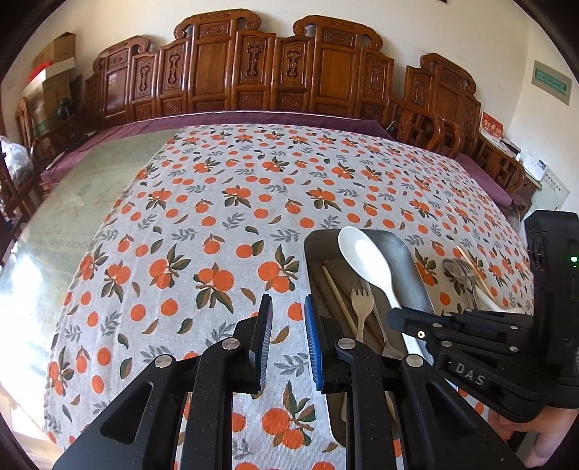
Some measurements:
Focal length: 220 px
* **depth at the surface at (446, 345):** 9.7 cm.
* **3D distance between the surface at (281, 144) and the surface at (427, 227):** 37.1 cm.
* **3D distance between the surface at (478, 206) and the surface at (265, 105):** 112.8 cm.
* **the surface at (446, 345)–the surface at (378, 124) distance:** 130.1 cm.
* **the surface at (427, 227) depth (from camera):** 34.0 cm.
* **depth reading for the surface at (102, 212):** 29.8 cm.
